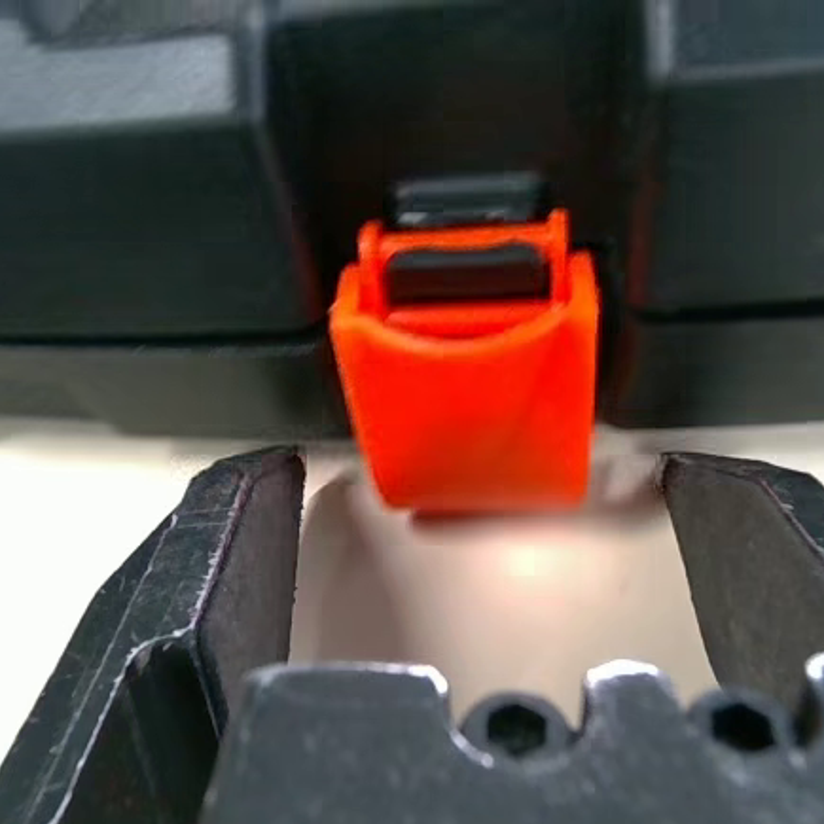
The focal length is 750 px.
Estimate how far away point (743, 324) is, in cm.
7.9
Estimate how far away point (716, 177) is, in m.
0.067
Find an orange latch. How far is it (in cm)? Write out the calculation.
Position in the image: (466, 391)
Edge pixels: (340, 375), (595, 359)
Size in pixels = √((595 - 340)² + (375 - 359)²) = 256 px
Real size ≈ 2.7 cm
Depth = focal length × real size / size in pixels = 750 × 2.7 / 256 = 7.9 cm
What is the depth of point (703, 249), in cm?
7.3
